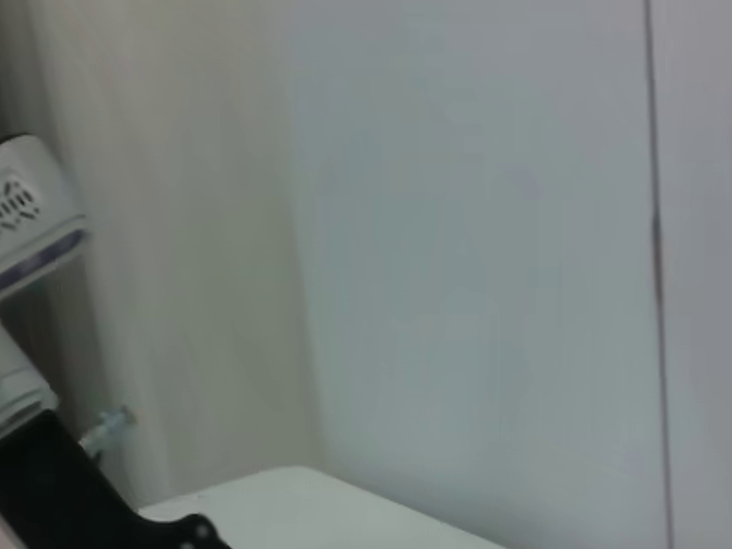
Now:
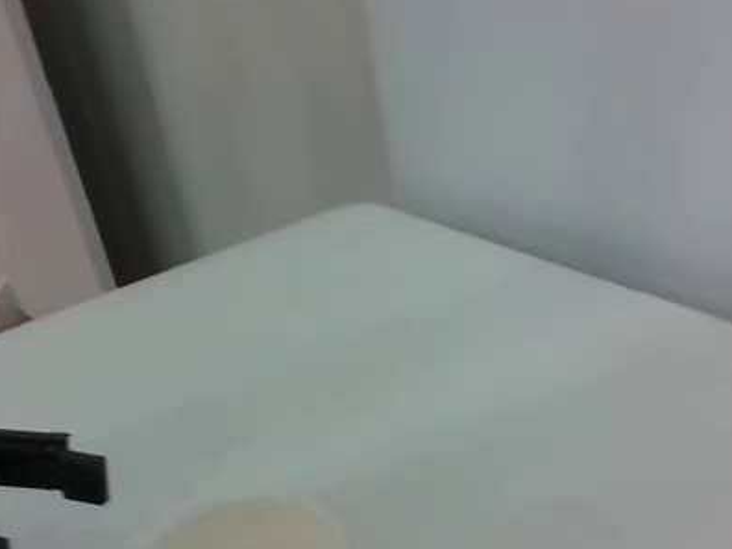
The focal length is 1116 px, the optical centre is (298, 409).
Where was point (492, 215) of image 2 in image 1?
[418, 485]
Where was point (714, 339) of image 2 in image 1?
out of view
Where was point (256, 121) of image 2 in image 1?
[201, 381]
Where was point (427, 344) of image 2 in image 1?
out of view
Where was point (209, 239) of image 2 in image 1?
[148, 487]
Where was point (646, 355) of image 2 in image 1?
out of view
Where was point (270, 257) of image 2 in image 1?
[208, 512]
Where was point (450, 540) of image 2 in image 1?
out of view
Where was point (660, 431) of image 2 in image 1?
out of view
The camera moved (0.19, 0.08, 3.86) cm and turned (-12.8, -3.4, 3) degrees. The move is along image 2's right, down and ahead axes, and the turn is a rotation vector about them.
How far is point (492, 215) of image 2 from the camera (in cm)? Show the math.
Match in image 1: (418, 485)
Lens distortion: small
With the camera's turn undone = (418, 485) rotated by (12.8, 3.4, -3) degrees = (485, 225)
Disparity in y = 225 - 215 = 10 px
Pixels from centre = 225 - 409 = -184 px
Depth = (focal length * move down - pixels from centre * move ahead) / disparity = (1116 * 0.08 - (-184) * 3.86) / 10 = (89.28 - (-710.24)) / 10 = 799.52 / 10 = 80.0 cm
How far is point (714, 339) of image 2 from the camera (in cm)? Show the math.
Match in image 1: out of view, so can't triangulate
Estimated depth: about 62.5 cm
